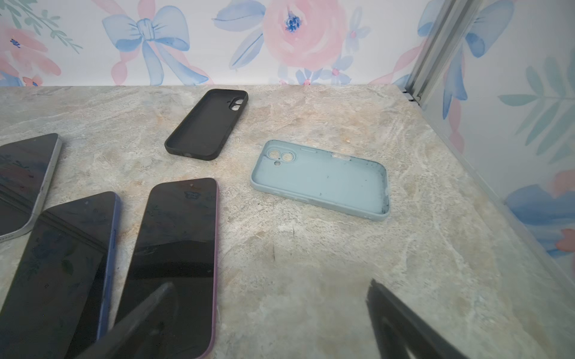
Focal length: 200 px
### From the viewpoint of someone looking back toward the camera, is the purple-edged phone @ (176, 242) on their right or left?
right

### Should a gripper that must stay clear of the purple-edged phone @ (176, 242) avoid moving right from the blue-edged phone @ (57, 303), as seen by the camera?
yes

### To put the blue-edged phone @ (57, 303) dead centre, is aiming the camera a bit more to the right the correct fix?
no

